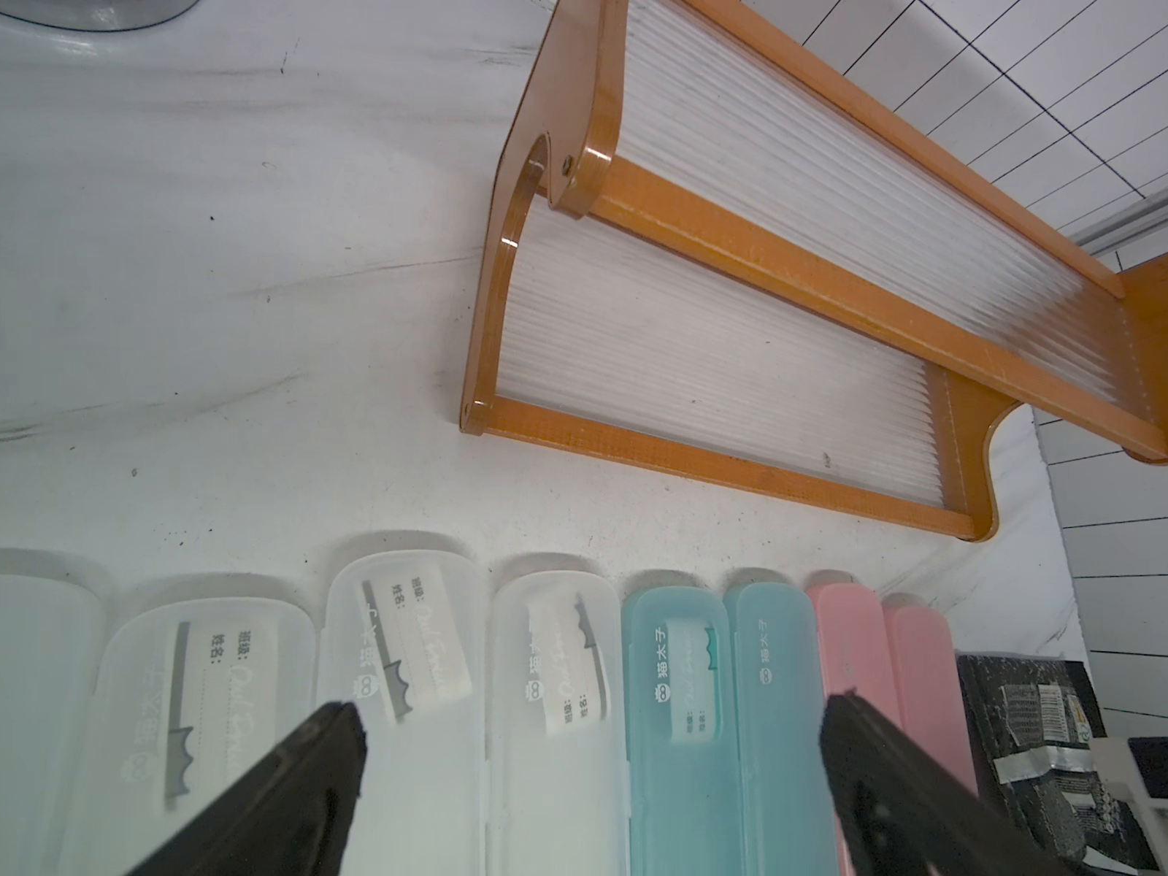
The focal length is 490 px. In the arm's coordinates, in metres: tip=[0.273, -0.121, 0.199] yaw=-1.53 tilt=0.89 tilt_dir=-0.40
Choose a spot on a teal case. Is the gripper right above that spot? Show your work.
Teal case: pixel (688, 828)
Going straight down, the gripper lands at: (405, 648)
Offset right in the picture ≈ 0.163 m
Offset up in the picture ≈ -0.095 m
Picture right, in the arm's axes = (cos(yaw), sin(yaw)) = (cos(-1.53), sin(-1.53)) = (0.041, -0.999)
Picture up, in the arm's axes = (-sin(yaw), cos(yaw)) = (0.999, 0.041)
Move = offset right × picture right + offset up × picture up = 0.163 × (0.041, -0.999) + (-0.095) × (0.999, 0.041) = (-0.088, -0.167) m
New position = tip + move = (0.273, -0.121) + (-0.088, -0.167) = (0.185, -0.288) m
Distance to move = √((-0.088)² + (-0.167)²) = 0.189 m
Lined up (within 0.02 m)? 0.189 ≥ 0.02, so no
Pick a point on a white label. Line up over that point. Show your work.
White label: pixel (566, 661)
Going straight down, the gripper lands at: (405, 648)
Offset right in the picture ≈ 0.090 m
Offset up in the picture ≈ -0.010 m
Picture right, in the arm's axes = (cos(yaw), sin(yaw)) = (cos(-1.53), sin(-1.53)) = (0.041, -0.999)
Picture up, in the arm's axes = (-sin(yaw), cos(yaw)) = (0.999, 0.041)
Move = offset right × picture right + offset up × picture up = 0.090 × (0.041, -0.999) + (-0.010) × (0.999, 0.041) = (-0.006, -0.090) m
New position = tip + move = (0.273, -0.121) + (-0.006, -0.090) = (0.267, -0.211) m
Distance to move = √((-0.006)² + (-0.090)²) = 0.090 m
Lined up before the move (within 0.02 m)? 0.090 ≥ 0.02, so no
